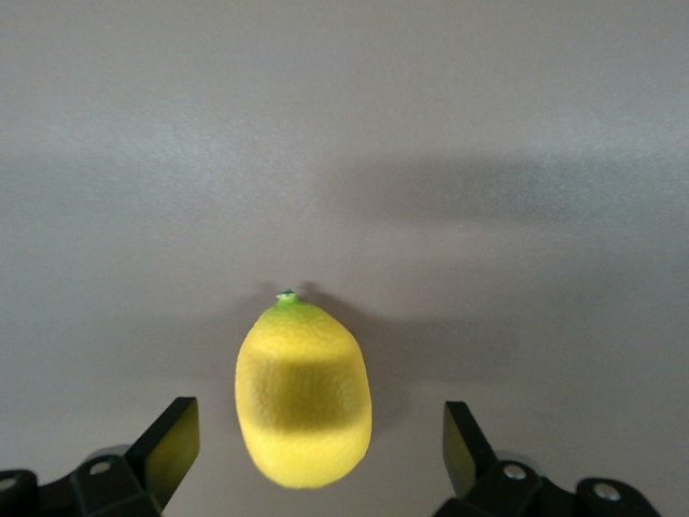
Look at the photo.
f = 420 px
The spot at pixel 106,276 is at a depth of 8.7 inches.
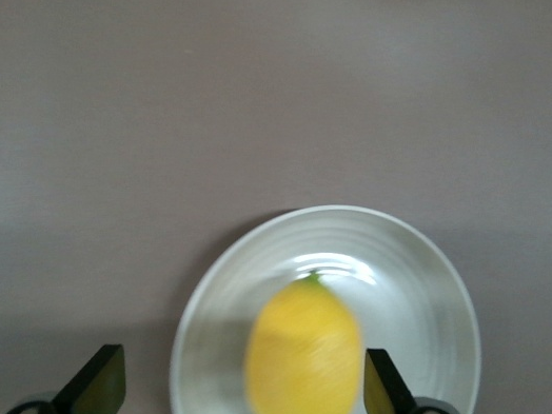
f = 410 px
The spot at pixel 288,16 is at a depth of 10.9 inches.
